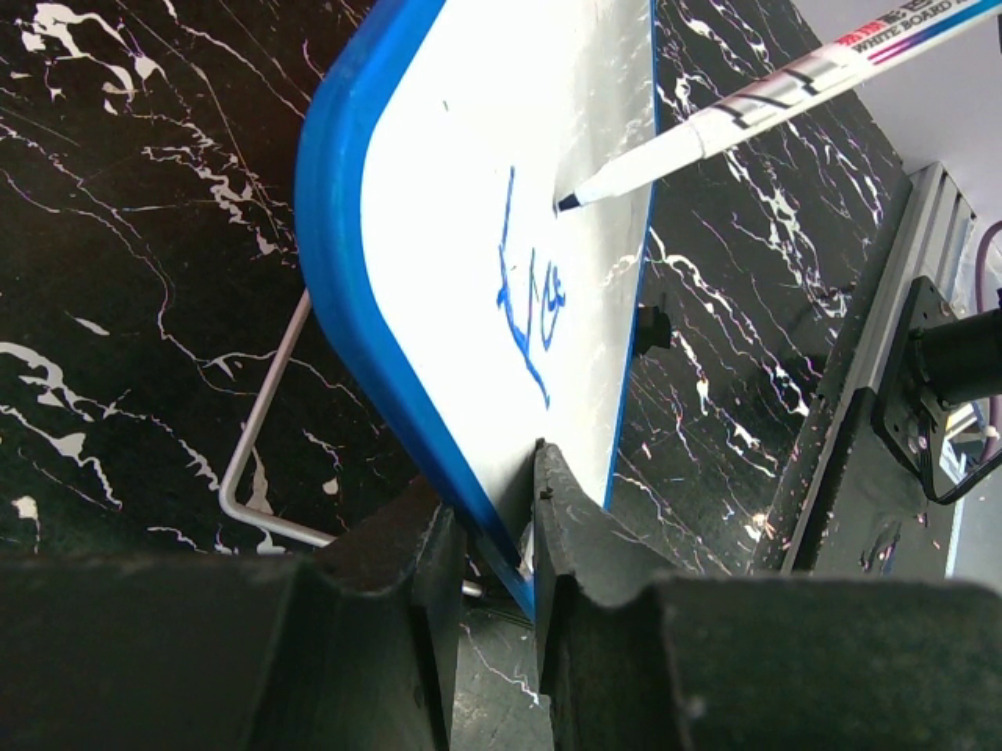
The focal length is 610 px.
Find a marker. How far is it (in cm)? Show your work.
Position in the image: (752, 107)
Edges: (763, 76), (785, 120)
Size in the image = sqrt((785 - 763)**2 + (120 - 76)**2) = 49 px
Real size ~ 1.1 cm
Depth = focal length * real size / size in the image = 610 * 1.1 / 49 = 13.7 cm
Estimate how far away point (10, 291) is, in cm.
19.1
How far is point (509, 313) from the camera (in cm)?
12.3
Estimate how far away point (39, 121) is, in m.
0.209
